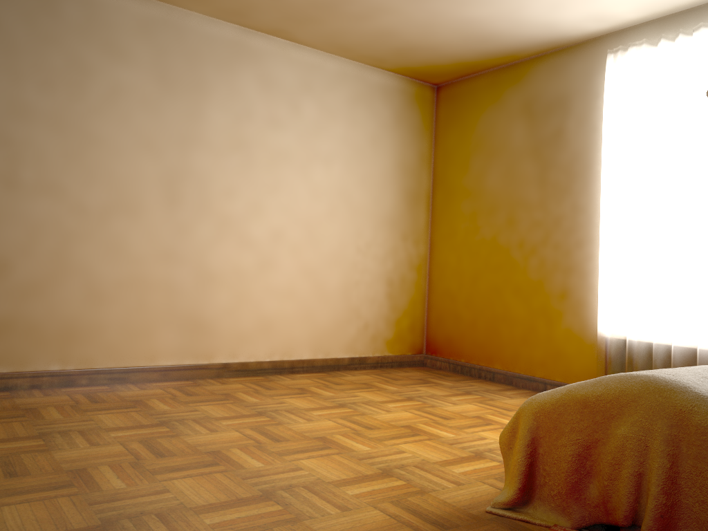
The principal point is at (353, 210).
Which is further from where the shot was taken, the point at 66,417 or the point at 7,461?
the point at 66,417

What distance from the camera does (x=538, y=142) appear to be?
452cm

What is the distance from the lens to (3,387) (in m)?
3.40

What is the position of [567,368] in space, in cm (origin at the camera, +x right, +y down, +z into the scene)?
(145, 107, 413)

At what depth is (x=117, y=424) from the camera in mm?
2824

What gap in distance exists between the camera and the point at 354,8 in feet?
13.1

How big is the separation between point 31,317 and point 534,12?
11.7 ft

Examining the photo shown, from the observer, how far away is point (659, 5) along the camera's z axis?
3.70 meters

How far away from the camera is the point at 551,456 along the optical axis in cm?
198

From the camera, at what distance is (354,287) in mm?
4863

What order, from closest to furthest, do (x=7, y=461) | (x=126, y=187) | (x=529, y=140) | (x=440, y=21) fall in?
(x=7, y=461) < (x=126, y=187) < (x=440, y=21) < (x=529, y=140)

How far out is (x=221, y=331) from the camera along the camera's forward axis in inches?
165

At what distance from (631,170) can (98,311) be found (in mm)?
3405

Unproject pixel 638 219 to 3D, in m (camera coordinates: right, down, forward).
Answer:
(1.74, 0.05, 3.73)

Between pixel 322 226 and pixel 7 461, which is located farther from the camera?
pixel 322 226

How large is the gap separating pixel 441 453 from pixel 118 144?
2650 millimetres

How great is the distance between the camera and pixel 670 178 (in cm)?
363

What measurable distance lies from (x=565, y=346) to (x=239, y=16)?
3182 millimetres

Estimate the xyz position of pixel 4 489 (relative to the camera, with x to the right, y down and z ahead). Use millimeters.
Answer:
(-1131, 902, 1976)

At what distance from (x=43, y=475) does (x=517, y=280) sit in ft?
11.0

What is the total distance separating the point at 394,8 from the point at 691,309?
2.54 metres

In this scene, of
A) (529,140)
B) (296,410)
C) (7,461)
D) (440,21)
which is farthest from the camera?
(529,140)

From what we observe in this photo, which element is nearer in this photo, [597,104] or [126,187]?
[126,187]
